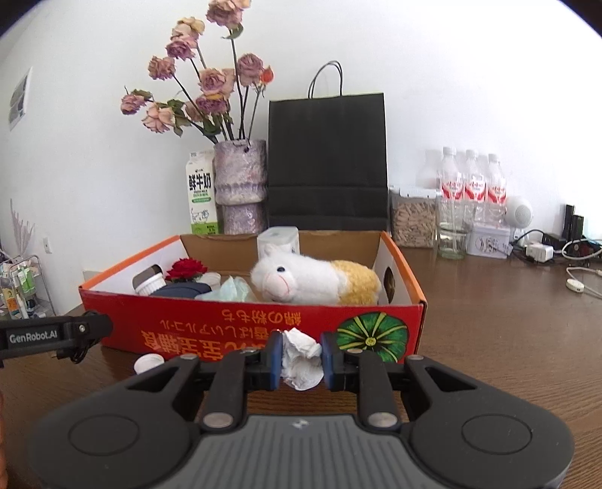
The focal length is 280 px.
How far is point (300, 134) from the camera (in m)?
0.547
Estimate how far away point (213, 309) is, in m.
0.200
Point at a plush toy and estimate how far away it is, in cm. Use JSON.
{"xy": [285, 277], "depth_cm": 23.2}
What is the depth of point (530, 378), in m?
0.175
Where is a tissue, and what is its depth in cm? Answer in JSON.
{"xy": [301, 362], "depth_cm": 12.9}
